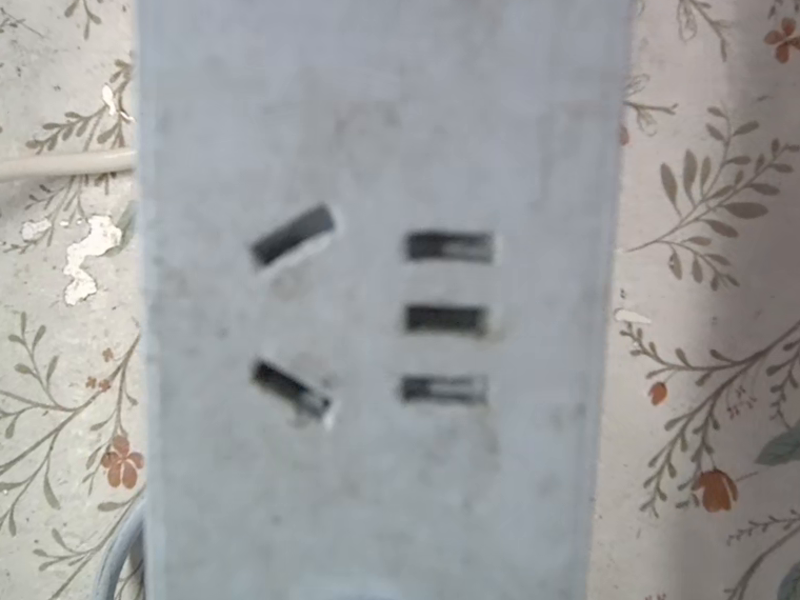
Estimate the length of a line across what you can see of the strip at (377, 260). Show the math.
Physical span ≈ 4.0 cm
Opposite edges: (141, 260), (612, 260)
Span in the image = 612 - 141 = 471 px
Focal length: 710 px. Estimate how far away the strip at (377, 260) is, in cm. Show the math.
Distance from the camera = focal length * physical span / span in the image = 710 * 4.0 / 471 = 6.0 cm
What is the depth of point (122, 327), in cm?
24.3
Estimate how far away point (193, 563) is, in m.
0.064
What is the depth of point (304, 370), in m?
0.062
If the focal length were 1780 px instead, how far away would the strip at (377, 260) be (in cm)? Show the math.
Distance from the camera = focal length * physical span / span in the image = 1780 * 4.0 / 471 = 15.1 cm
